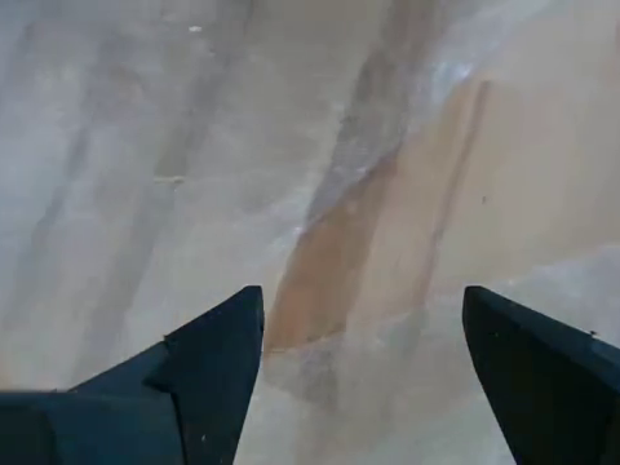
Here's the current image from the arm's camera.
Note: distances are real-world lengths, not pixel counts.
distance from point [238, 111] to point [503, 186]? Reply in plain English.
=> Around 5.2 inches.
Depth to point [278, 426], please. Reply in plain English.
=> Its depth is about 7.0 inches.
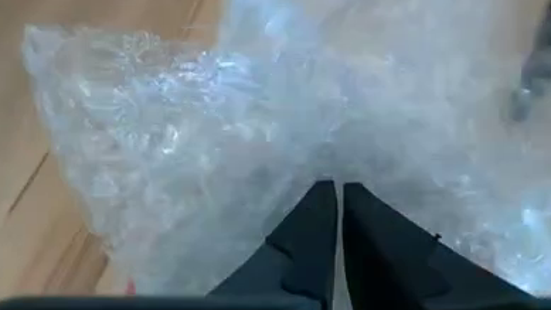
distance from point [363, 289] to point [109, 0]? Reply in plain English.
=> Around 10.0 inches.
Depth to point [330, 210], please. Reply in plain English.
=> Its depth is about 3.5 inches.
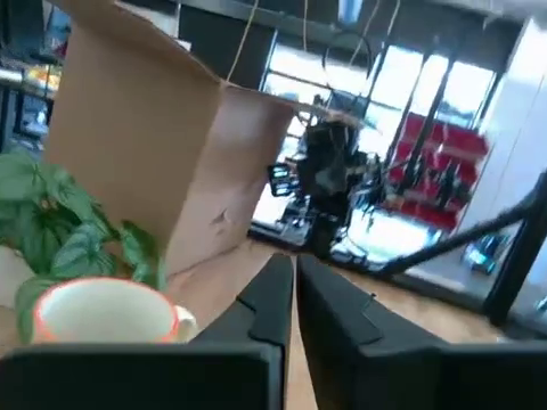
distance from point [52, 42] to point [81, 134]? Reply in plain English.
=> Around 89.8 inches.
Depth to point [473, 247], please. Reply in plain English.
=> Its depth is about 29.9 inches.
